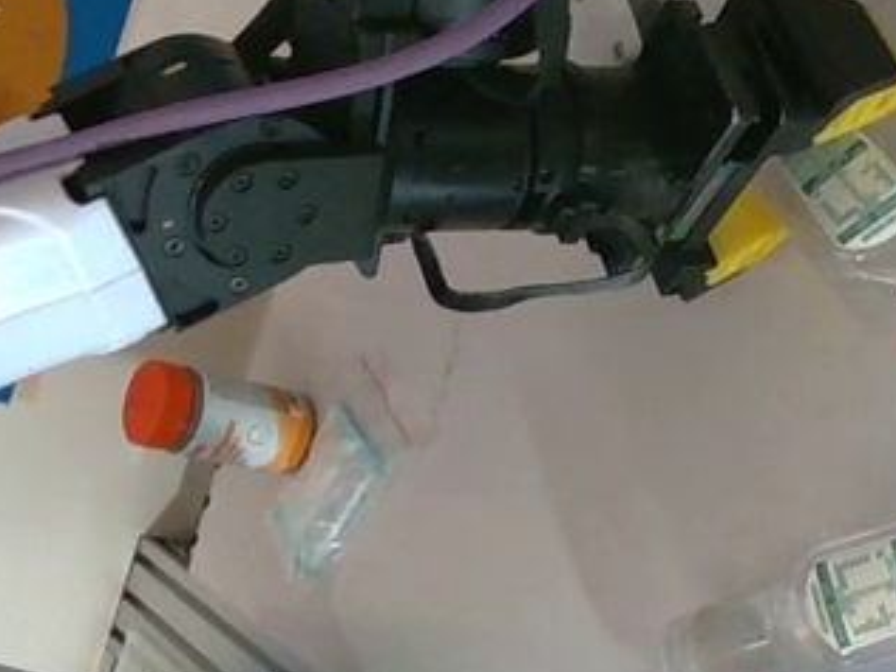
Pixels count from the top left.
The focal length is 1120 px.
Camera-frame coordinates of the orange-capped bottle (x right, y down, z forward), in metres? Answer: (-0.128, 0.025, 0.648)
